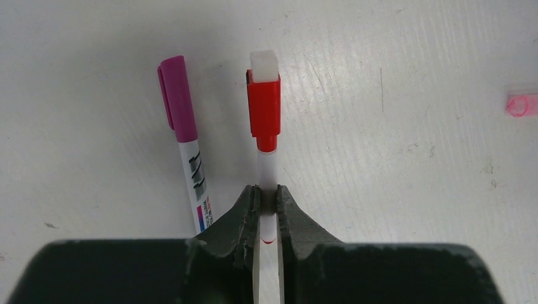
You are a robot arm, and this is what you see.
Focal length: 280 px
<question>To wedge a folded napkin into the gap between the purple cap located at (170, 69) and the red cap located at (262, 91), which side of the purple cap located at (170, 69) should it go against, from the camera's view: right or left?</question>
<answer>right</answer>
<question>Suppose the image were accidentally flipped left-to-right. On which side of centre would the purple cap located at (170, 69) then be, right or left?</question>
<answer>right</answer>
